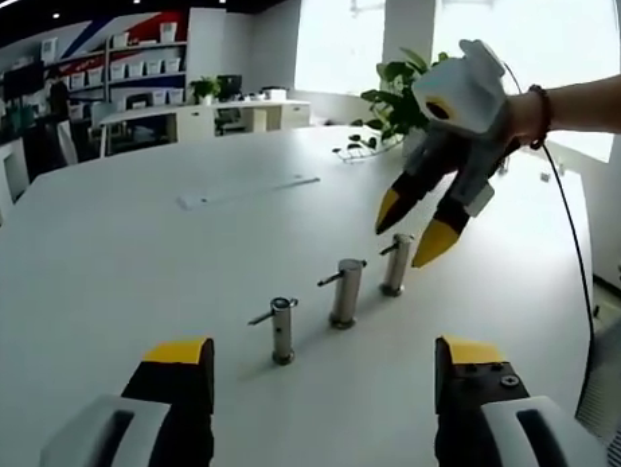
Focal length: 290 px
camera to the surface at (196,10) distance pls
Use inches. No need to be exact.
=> That's 149 inches.
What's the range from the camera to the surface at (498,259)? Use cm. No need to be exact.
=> 35 centimeters, roughly.
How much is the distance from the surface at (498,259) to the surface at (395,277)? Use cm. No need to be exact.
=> Roughly 20 centimeters in a straight line.
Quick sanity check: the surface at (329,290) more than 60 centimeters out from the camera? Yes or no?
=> no
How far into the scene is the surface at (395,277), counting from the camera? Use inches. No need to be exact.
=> It's about 11 inches away.
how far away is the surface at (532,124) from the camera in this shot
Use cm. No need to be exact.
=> About 19 centimeters from the camera.
